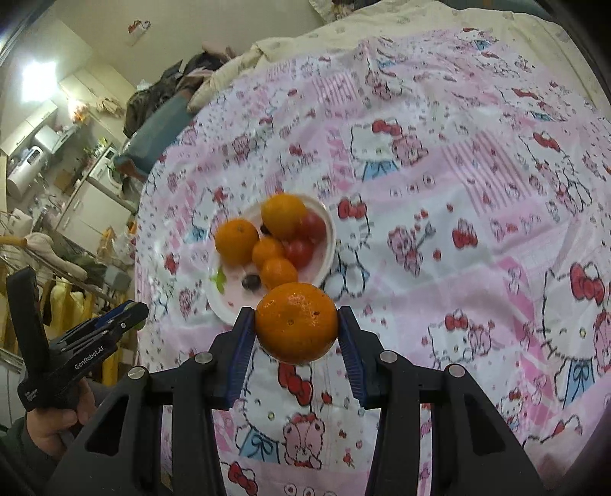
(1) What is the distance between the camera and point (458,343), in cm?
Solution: 15.9 centimetres.
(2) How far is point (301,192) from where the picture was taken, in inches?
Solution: 13.5 inches.
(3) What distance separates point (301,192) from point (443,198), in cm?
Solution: 20.2 centimetres.
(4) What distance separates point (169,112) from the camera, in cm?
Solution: 60.7 centimetres.
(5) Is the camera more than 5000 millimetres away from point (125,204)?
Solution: No.
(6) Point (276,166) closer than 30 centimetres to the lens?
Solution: No.
